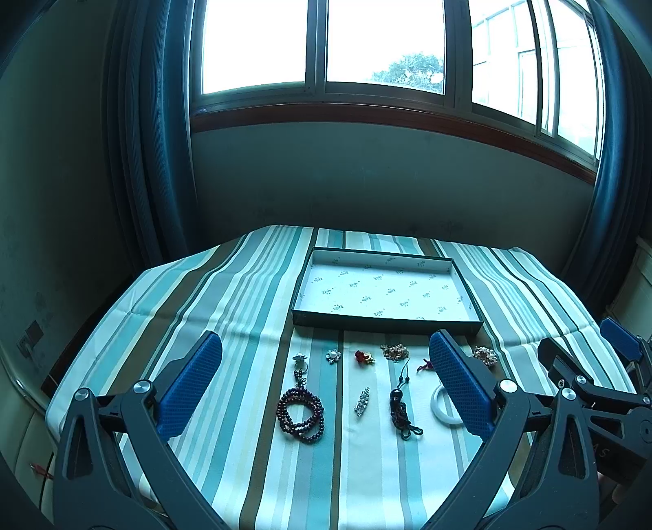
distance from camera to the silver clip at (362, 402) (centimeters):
28.1
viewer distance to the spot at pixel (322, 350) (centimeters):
36.0
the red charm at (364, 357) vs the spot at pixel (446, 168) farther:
spot at pixel (446, 168)
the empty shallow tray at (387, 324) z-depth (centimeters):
37.6
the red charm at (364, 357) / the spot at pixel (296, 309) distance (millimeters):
142
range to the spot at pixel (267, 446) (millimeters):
227
